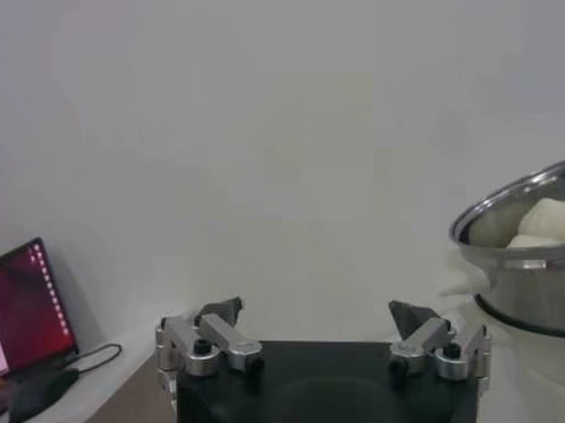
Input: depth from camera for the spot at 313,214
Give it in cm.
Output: roughly 71.2 cm
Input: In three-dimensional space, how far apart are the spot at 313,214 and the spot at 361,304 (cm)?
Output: roughly 19.3 cm
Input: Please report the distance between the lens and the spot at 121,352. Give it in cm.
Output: roughly 63.5 cm
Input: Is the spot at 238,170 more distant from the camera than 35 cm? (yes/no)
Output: yes
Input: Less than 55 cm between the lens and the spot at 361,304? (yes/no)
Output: no
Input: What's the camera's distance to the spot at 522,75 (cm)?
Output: roughly 63.0 cm
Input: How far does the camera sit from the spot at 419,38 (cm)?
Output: roughly 65.6 cm
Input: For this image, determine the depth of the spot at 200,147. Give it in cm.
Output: roughly 74.0 cm
